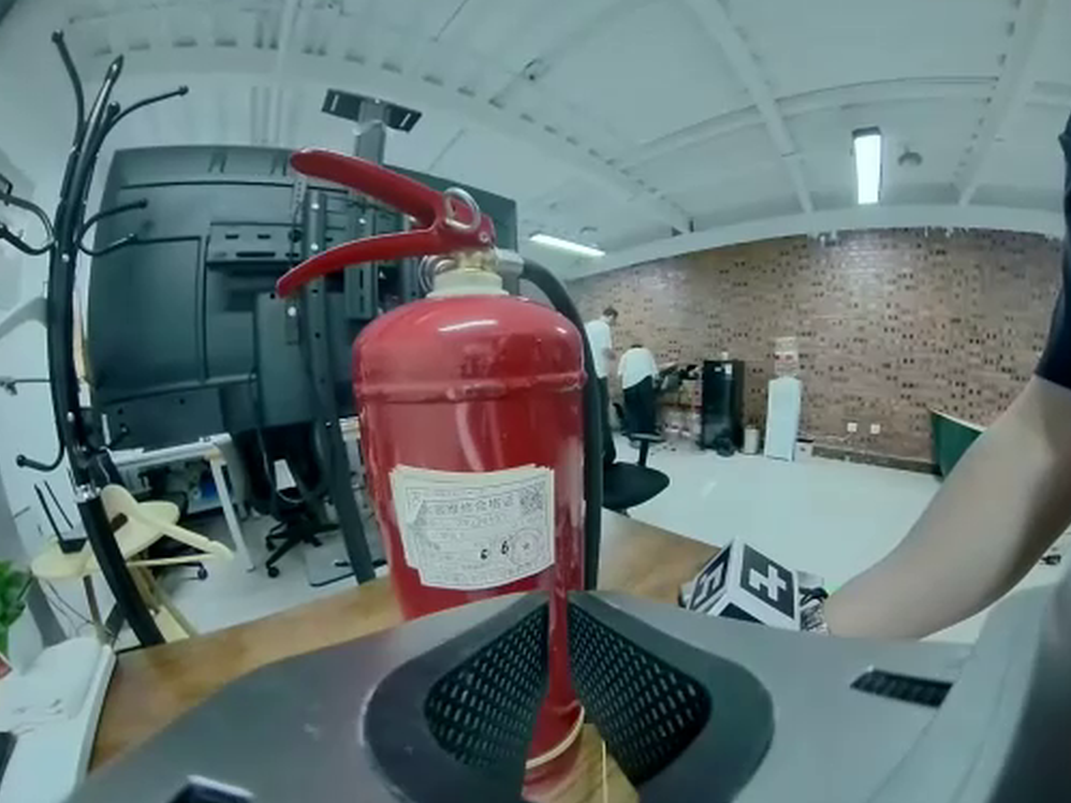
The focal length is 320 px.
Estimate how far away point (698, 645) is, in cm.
6.4
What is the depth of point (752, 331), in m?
3.343
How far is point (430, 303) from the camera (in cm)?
13.5
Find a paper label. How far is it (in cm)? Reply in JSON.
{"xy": [471, 529], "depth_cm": 13.3}
